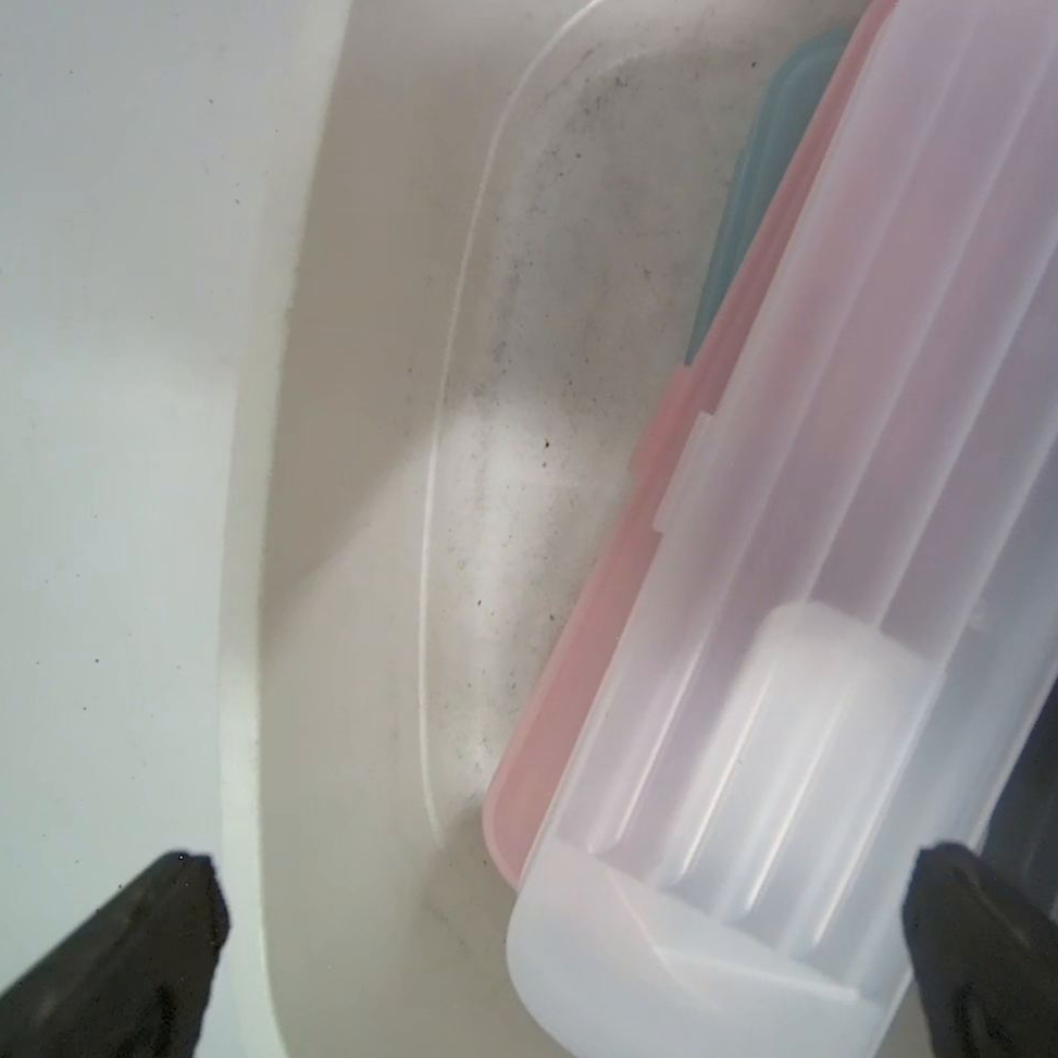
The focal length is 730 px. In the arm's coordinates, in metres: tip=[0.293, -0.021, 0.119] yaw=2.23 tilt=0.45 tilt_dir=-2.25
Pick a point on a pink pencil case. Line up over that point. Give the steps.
Pink pencil case: at (531, 769)
Going straight down, the gripper lands at: (599, 732)
Offset right in the image ≈ -0.016 m
Offset up in the image ≈ -0.012 m
Image right, in the arm's axes = (cos(yaw), sin(yaw)) = (cos(2.23), sin(2.23)) = (-0.612, 0.790)
Image up, in the arm's axes = (-sin(yaw), cos(yaw)) = (-0.790, -0.612)
Move = offset right × image right + offset up × image up = -0.016 × (-0.612, 0.790) + (-0.012) × (-0.790, -0.612) = (0.019, -0.005) m
Target = tip + move = (0.293, -0.021) + (0.019, -0.005) = (0.312, -0.026) m
Distance to move = √(0.019² + (-0.005)²) = 0.01965 m
Lined up before moving (within 0.02 m)? 0.01965 < 0.02, so yes
